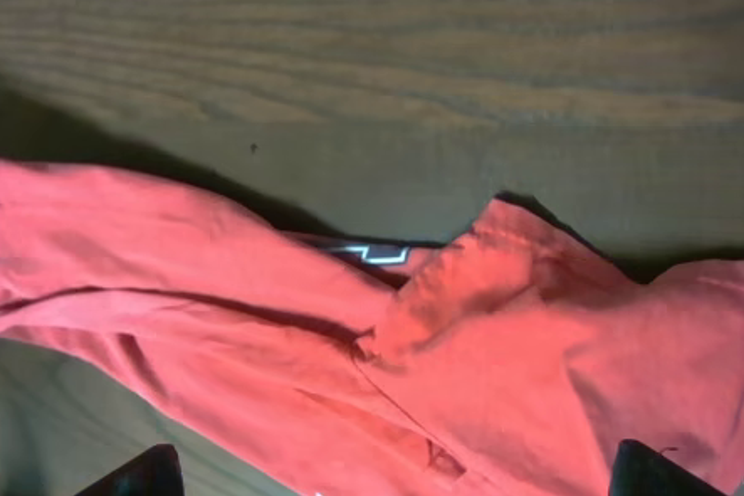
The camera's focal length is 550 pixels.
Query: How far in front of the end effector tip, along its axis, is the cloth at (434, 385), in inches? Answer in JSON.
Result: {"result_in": 6.7}
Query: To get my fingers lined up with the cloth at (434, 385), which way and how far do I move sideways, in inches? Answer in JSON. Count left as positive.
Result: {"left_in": -0.8}
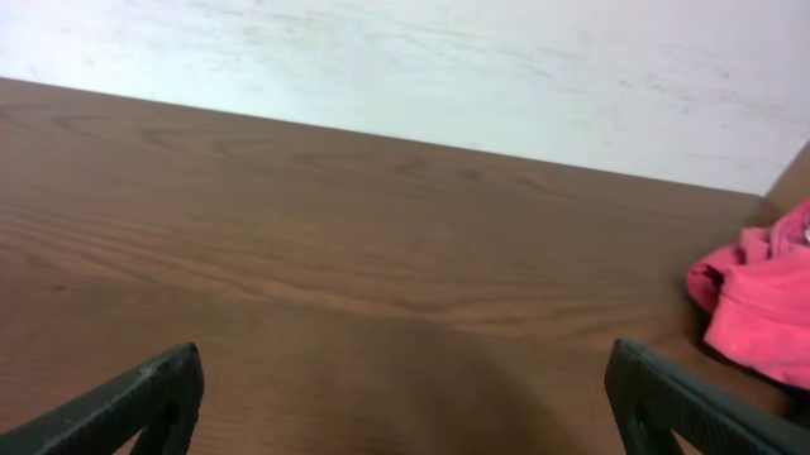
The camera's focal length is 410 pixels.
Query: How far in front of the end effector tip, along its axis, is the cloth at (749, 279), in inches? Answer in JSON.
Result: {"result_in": 7.7}
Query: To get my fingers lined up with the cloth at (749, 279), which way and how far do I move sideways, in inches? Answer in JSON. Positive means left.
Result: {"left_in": -10.5}
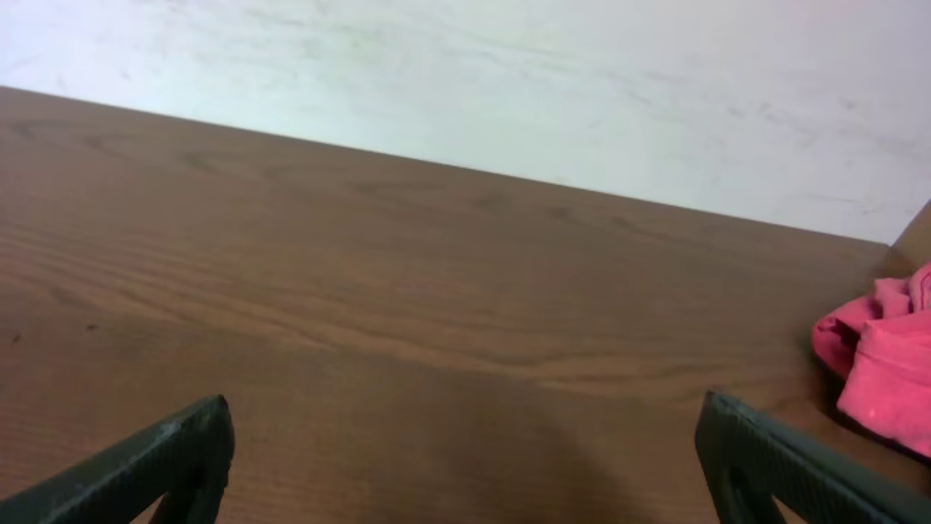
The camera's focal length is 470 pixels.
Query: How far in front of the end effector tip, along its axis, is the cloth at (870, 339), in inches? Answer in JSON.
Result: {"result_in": 7.7}
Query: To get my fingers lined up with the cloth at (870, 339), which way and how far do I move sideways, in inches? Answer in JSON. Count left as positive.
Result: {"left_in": -10.8}
